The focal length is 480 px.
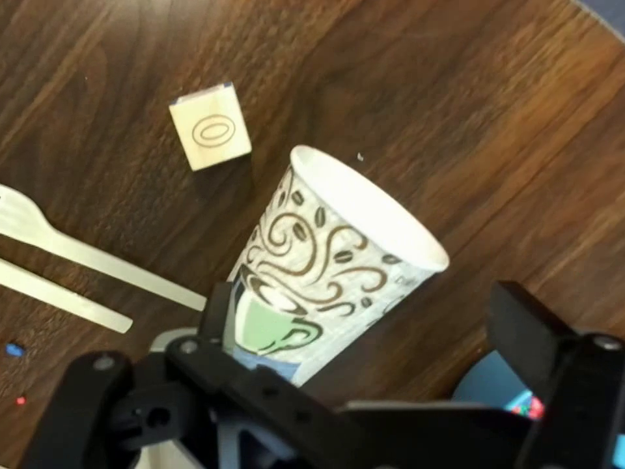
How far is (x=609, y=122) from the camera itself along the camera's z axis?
0.286 meters

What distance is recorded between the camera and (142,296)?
0.870 ft

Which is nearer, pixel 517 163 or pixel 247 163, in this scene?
pixel 247 163

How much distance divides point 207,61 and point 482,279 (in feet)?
0.695

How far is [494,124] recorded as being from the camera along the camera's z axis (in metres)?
0.272

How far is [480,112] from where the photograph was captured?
267 millimetres

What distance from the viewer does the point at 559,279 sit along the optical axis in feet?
1.064

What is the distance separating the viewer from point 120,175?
237mm

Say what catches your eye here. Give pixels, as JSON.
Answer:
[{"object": "cup", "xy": [323, 254]}]

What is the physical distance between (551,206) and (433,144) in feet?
0.294

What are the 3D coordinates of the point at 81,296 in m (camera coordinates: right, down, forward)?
(-0.128, 0.034, 0.255)

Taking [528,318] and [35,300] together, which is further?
[35,300]

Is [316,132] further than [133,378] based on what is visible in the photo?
Yes

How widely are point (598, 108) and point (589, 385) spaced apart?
0.767ft

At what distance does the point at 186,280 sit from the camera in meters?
0.267

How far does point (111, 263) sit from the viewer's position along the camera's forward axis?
247 mm

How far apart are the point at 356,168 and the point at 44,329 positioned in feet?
0.648

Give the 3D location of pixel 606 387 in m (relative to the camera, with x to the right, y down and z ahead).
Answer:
(0.057, 0.030, 0.097)
